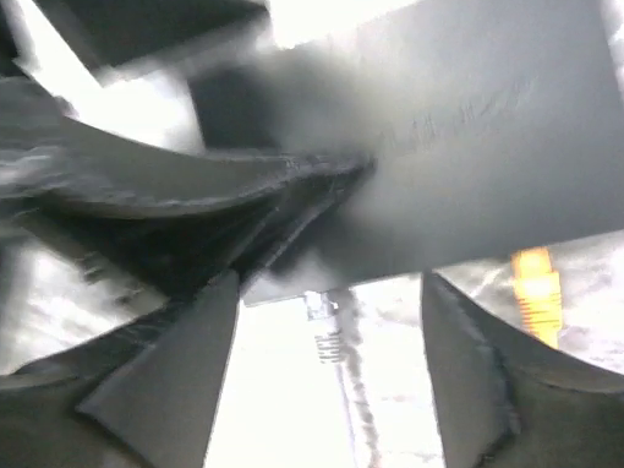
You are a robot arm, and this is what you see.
[INFO] farther one between the spot at pixel column 169, row 303 and the spot at pixel column 608, row 17: spot at pixel column 608, row 17
[INFO] estimated 3D distance, the spot at pixel column 338, row 321 to the spot at pixel column 546, row 125 (millimetres): 122
[INFO] sensor-to-spot at pixel column 350, row 172 distance (millimetres): 172
[INFO] the spot at pixel column 472, row 170 depth value (millimetres): 175
[INFO] the spot at pixel column 338, row 321 observed depth (millimetres): 225
[INFO] the spot at pixel column 560, row 50 camera distance (millimetres): 161
[INFO] the spot at pixel column 546, row 125 z distance from camera (millimetres): 165
